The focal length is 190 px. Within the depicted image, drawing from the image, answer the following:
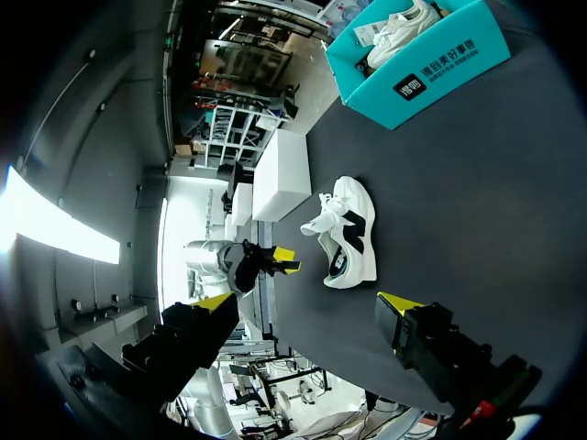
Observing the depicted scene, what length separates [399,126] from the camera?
0.38 m

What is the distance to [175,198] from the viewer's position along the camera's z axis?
4.07 m

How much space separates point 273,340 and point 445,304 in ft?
7.30

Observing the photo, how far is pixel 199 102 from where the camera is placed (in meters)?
2.42

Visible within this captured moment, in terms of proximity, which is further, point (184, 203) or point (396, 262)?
point (184, 203)

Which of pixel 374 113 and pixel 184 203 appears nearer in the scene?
pixel 374 113

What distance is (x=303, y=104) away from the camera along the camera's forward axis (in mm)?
2751

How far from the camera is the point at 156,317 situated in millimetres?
3284

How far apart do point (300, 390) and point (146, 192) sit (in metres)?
5.57

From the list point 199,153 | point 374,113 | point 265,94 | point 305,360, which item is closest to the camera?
point 374,113

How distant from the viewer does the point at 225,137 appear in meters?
3.50

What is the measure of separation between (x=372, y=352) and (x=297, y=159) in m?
0.72

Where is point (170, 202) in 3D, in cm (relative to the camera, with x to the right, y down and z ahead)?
(-351.0, -60.2, 399.7)

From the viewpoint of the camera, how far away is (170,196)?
13.157 feet

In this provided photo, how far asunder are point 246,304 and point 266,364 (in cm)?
320.9

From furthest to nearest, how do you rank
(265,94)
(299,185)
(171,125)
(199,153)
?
(199,153) → (171,125) → (265,94) → (299,185)

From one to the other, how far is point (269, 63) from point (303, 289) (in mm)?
5453

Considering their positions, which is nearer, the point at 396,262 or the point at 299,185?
the point at 396,262

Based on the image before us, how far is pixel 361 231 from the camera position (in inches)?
17.31

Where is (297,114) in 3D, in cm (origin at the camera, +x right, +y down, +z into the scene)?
(-16.7, -190.8, 290.0)

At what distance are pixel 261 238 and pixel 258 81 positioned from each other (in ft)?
16.42

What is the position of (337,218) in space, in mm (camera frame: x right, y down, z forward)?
(68, -16, 439)

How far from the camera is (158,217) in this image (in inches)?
150.38
